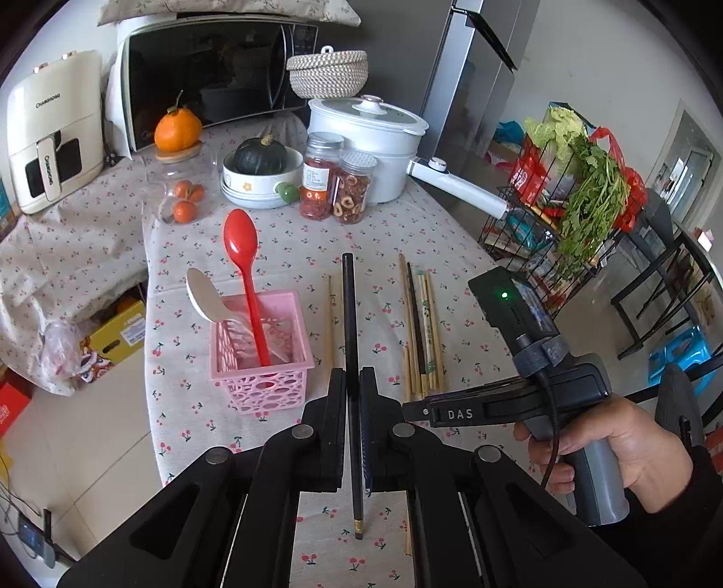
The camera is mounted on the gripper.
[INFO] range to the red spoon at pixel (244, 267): 208 millimetres
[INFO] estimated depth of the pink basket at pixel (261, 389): 217 millimetres
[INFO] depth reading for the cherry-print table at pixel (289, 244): 422 millimetres
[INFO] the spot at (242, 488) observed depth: 60 millimetres
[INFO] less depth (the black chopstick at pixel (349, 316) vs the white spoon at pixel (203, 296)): the black chopstick
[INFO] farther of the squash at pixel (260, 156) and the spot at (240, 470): the squash at pixel (260, 156)
